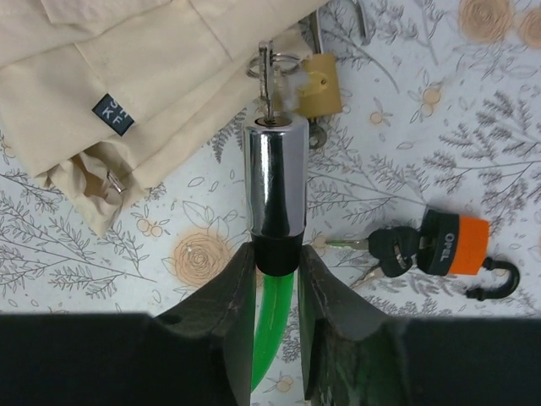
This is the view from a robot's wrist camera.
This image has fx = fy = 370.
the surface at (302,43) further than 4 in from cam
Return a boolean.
True
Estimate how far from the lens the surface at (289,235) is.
Roughly 5 in.
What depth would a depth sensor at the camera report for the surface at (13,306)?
Roughly 11 in.
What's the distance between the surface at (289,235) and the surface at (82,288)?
Roughly 8 in.
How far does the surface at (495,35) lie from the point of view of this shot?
Roughly 10 in.
